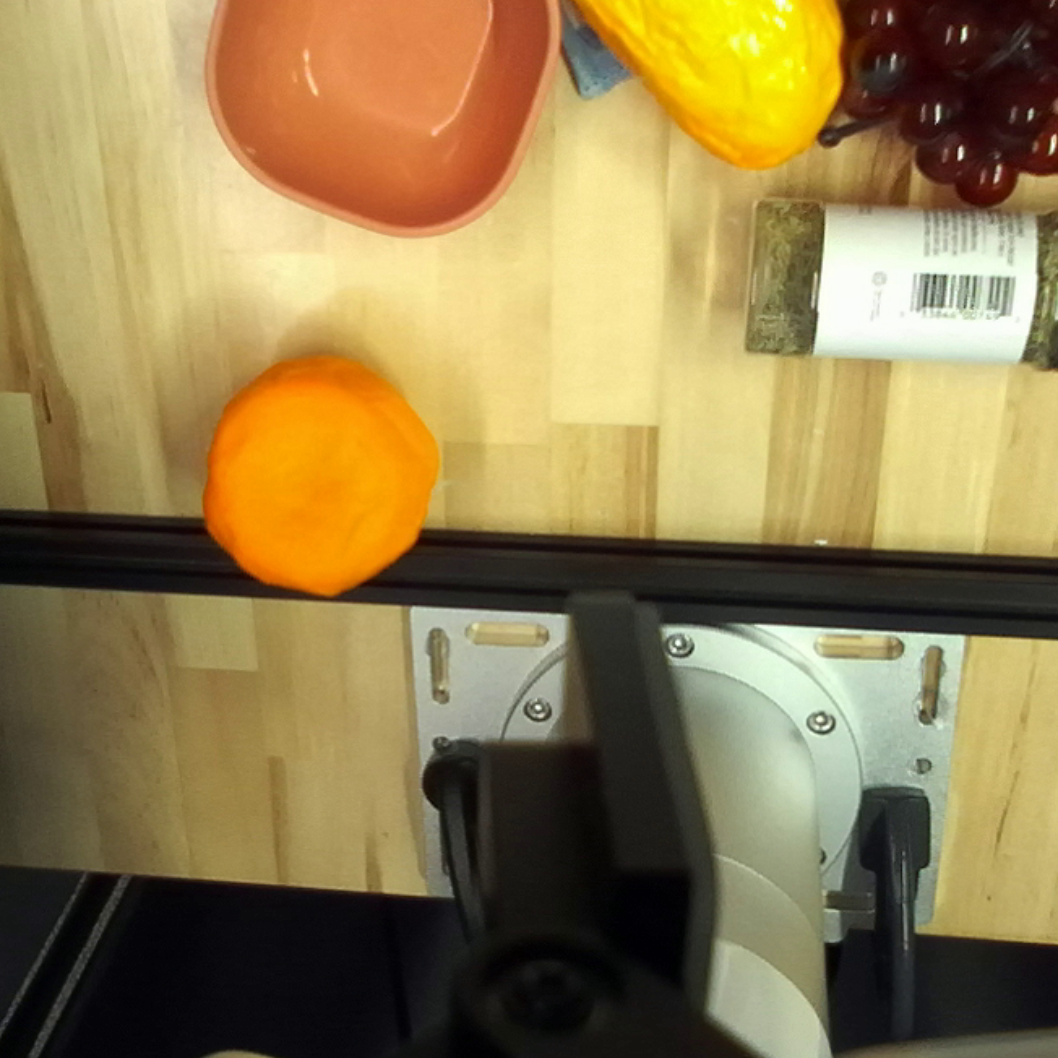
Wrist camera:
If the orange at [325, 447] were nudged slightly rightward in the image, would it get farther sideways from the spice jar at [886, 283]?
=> No.
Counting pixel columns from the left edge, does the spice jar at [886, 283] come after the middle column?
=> Yes.
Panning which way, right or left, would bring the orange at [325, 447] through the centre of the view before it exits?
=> Left.
